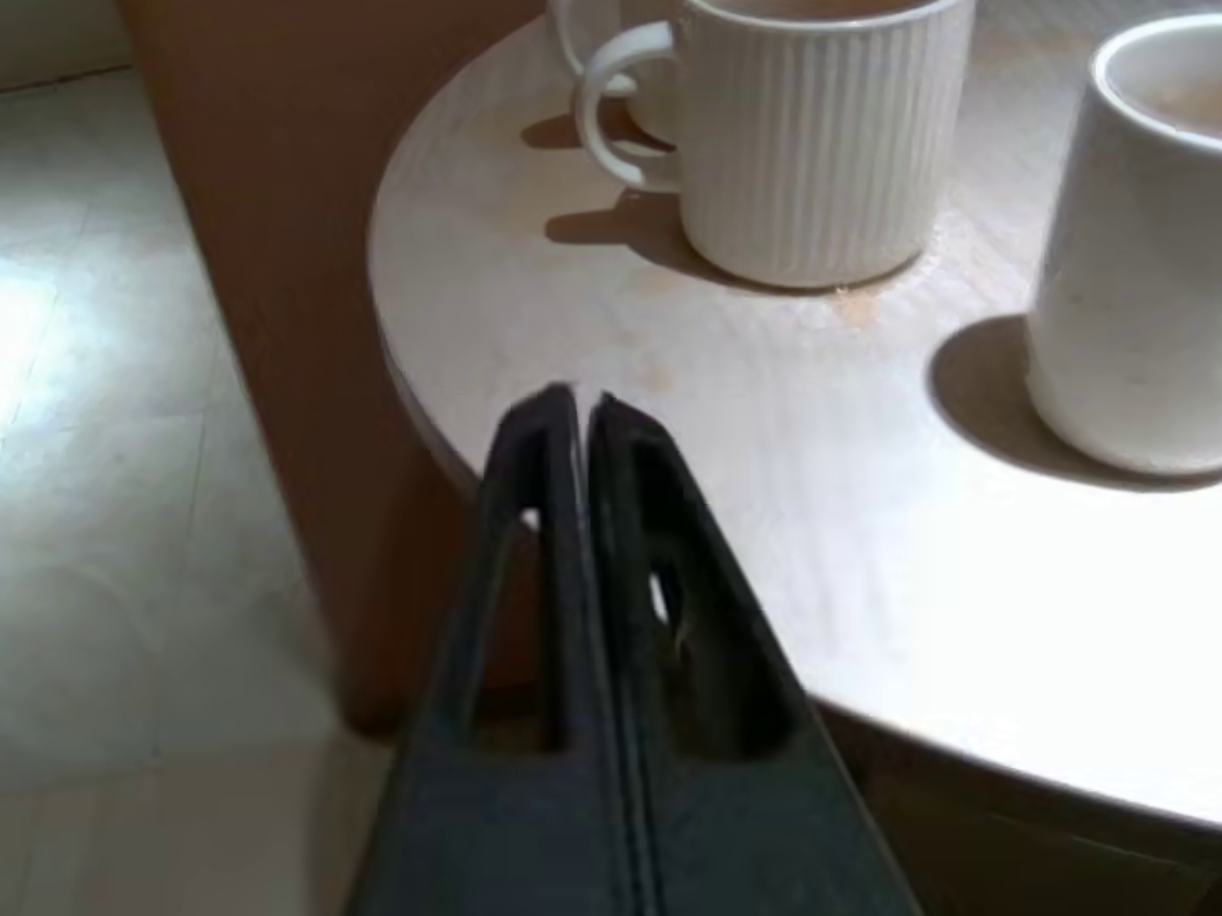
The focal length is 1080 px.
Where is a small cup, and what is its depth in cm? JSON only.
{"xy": [820, 37], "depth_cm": 32.1}
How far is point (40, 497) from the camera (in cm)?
148.4
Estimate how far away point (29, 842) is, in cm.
109.3
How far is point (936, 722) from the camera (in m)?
0.251
